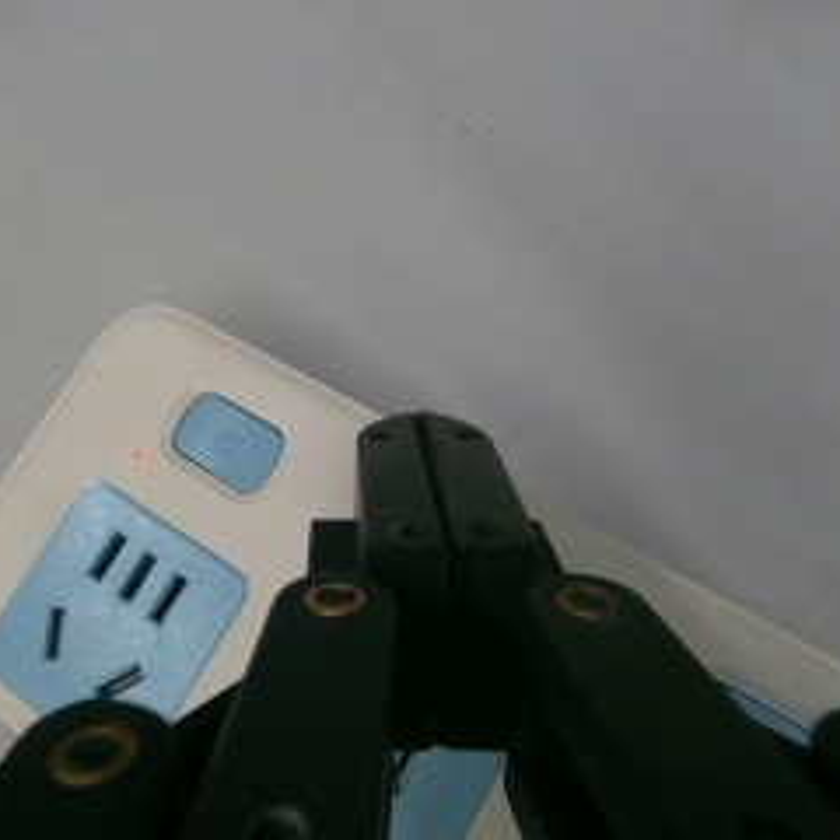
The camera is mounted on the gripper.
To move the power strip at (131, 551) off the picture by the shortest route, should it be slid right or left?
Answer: left
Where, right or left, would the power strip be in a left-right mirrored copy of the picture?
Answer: right
